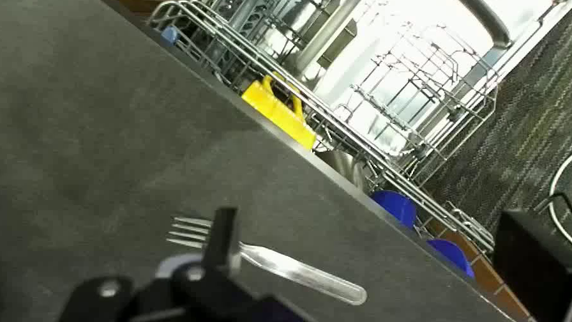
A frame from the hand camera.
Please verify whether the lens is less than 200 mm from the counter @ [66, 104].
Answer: Nope.
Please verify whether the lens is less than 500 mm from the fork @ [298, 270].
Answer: Yep.
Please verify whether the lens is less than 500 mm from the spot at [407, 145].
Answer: Nope.
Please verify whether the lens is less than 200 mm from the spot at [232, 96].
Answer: Nope.
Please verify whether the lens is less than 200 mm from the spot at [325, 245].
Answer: Nope.
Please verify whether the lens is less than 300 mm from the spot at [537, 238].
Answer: Yep.
